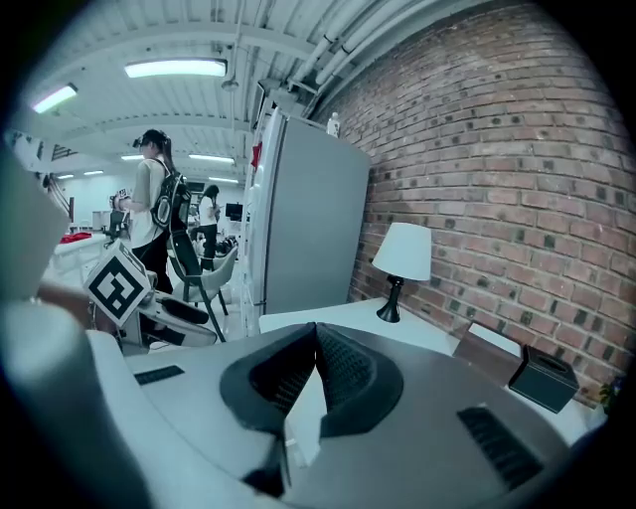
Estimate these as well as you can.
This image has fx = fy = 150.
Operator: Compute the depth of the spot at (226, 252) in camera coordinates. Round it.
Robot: About 317 centimetres.
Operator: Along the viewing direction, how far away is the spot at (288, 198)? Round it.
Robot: Its depth is about 58 centimetres.
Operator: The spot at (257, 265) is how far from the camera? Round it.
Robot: Roughly 58 centimetres.
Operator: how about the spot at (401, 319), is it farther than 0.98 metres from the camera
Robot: No.
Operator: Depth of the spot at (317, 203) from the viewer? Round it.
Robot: Roughly 65 centimetres.
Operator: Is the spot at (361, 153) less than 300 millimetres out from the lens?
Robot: No.
